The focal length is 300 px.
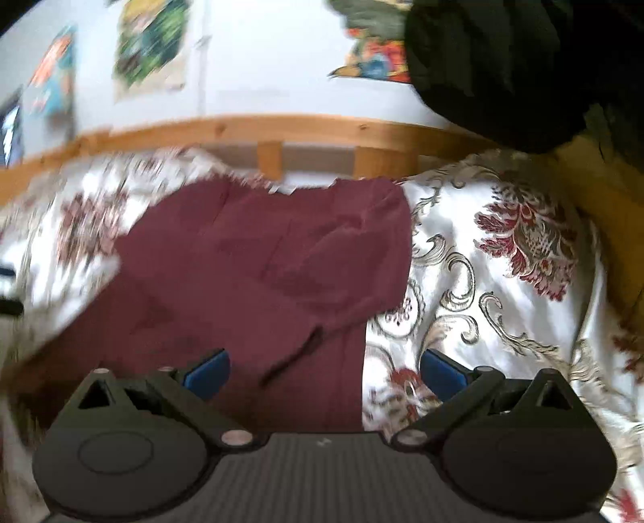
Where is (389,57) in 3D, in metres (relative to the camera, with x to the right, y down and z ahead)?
(0.126, -0.446, 0.466)

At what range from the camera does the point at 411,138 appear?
19.11 inches

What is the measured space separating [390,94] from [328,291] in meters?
0.450

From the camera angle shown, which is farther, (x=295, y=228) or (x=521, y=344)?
(x=295, y=228)

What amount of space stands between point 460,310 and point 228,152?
0.541 meters

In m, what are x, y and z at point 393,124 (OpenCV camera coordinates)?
(0.122, -0.281, 0.478)

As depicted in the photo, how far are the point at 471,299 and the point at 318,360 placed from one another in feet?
0.524

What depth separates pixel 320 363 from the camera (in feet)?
0.809

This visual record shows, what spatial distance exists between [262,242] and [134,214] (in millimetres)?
289

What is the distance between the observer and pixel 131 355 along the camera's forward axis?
9.65 inches

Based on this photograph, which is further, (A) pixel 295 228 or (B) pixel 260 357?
(A) pixel 295 228

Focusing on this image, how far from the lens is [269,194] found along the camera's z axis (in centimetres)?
49.7

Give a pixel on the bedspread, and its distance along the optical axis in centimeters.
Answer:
(503, 282), 27.8 centimeters

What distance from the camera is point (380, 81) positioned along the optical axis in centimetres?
49.5

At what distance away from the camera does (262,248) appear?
0.366 metres

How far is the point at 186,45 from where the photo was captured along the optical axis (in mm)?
482

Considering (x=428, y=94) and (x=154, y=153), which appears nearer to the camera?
(x=428, y=94)

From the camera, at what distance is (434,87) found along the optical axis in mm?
264
